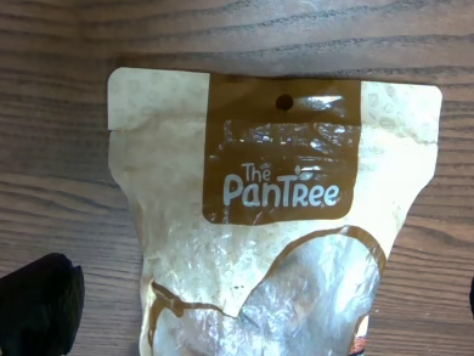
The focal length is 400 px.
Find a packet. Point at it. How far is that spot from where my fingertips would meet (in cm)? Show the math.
Where the fingertips would meet: pixel (259, 277), depth ≈ 9.5 cm
Packet: pixel (271, 169), depth ≈ 17.3 cm
Ahead = object depth - fingertip depth = 17.3 - 9.5 = 7.8 cm
Right of the fingertips ≈ 0.4 cm
Down from the fingertips ≈ -2.0 cm
Total distance = √(ahead² + right² + down²) = √(7.8² + 0.4² + (-2.0)²) = 8.1 cm
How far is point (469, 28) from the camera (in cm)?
19.1
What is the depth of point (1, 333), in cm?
7.0
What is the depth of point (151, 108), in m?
0.17
